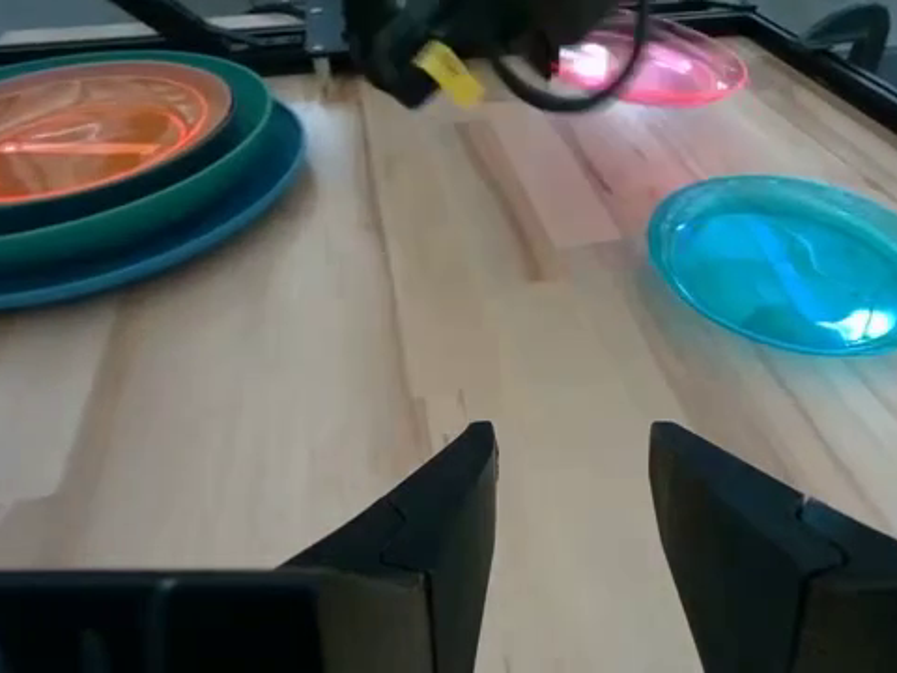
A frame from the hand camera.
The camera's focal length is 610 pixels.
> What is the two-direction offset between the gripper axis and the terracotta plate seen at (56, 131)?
Left: 0.309 m, then up: 0.045 m.
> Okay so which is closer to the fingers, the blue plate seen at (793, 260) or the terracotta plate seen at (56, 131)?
The blue plate.
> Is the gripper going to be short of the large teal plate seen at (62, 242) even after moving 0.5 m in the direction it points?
No.
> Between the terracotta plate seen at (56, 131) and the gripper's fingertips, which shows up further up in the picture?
The terracotta plate seen at (56, 131).
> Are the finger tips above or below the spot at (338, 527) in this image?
Above.
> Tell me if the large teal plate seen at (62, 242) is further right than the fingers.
No.
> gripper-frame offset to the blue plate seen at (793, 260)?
Right: 0.139 m, then down: 0.023 m, then forward: 0.239 m.
